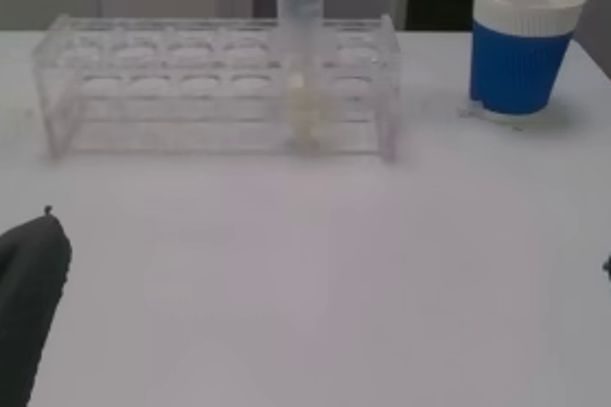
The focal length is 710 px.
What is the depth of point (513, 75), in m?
0.507
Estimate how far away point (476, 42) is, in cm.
51.7
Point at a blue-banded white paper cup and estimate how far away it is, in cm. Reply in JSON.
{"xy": [531, 1], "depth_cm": 48.8}
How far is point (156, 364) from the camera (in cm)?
34.2
